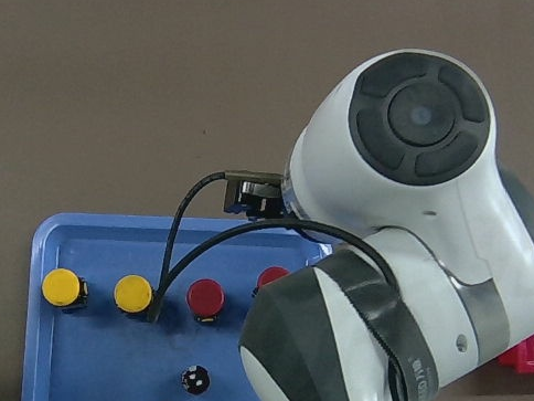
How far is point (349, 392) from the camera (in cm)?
39.4
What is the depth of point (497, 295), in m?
0.401
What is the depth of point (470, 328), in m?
0.404
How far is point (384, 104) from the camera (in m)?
0.375
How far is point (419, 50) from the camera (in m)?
0.888
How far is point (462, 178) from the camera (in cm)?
37.0
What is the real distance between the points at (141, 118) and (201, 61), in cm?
9.8
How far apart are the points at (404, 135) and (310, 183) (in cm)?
8.4
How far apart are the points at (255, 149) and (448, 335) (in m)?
0.518
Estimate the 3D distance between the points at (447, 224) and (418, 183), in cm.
3.0
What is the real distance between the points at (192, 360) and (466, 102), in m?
0.511
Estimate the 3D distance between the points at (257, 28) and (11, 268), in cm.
40.2
